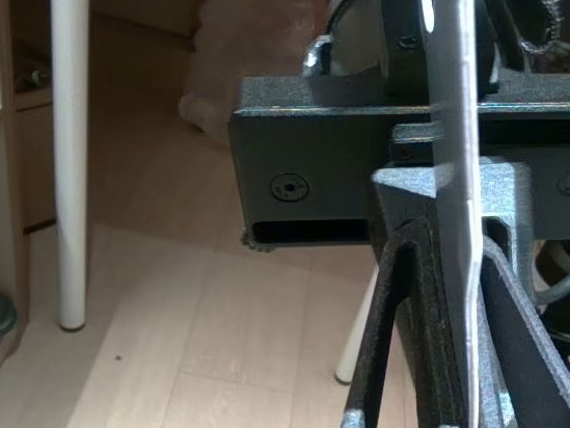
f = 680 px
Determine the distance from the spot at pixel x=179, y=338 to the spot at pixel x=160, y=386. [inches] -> 4.2 in
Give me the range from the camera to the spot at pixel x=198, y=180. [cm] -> 151.6 cm
